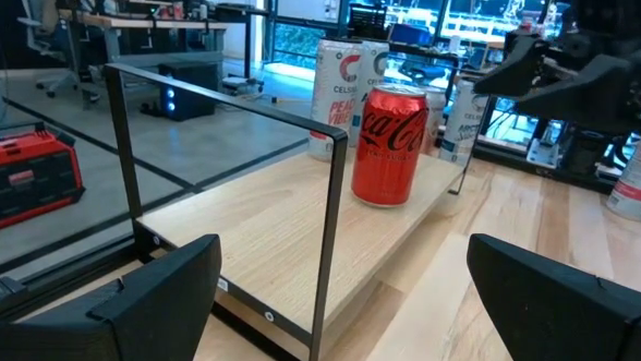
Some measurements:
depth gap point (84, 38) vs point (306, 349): 239 centimeters.
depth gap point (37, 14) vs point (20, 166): 110 centimeters.
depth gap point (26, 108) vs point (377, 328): 247 centimeters.
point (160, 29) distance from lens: 276 centimeters.
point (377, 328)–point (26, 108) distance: 352 centimeters.
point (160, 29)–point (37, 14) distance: 94 centimeters.
